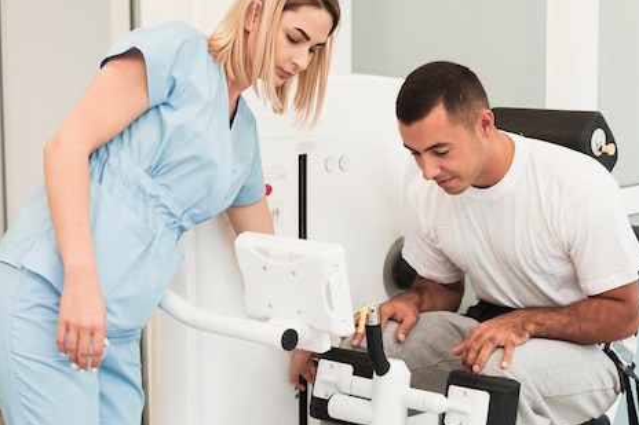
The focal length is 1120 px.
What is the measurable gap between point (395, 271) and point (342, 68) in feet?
1.89

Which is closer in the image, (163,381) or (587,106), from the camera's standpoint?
(163,381)

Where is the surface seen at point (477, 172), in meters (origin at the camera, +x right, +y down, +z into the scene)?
(0.29, -0.07, 2.05)

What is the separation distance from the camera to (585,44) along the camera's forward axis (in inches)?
101

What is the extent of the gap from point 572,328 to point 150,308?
77 cm

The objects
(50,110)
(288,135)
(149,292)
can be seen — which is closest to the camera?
(149,292)

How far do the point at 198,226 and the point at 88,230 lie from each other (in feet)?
1.26

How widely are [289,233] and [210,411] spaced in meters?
0.39

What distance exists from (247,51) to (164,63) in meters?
0.17

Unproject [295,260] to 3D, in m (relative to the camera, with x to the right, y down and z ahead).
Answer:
(-0.04, 0.08, 1.81)

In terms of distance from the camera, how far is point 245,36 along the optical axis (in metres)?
1.91

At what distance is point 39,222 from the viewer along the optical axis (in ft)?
5.88

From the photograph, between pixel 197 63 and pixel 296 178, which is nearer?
pixel 197 63

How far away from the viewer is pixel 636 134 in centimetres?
287

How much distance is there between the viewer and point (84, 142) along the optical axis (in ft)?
5.59

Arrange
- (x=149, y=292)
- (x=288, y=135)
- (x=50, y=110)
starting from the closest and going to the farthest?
(x=149, y=292) → (x=288, y=135) → (x=50, y=110)

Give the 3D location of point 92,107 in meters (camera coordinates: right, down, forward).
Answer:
(-0.35, -0.16, 1.73)

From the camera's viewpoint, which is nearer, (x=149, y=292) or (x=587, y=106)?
(x=149, y=292)

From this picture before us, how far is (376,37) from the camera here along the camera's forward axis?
2798 mm

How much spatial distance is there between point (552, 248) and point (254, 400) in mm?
648

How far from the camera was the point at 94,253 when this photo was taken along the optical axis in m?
1.73

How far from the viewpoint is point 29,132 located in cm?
388

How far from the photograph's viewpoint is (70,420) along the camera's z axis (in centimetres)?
179
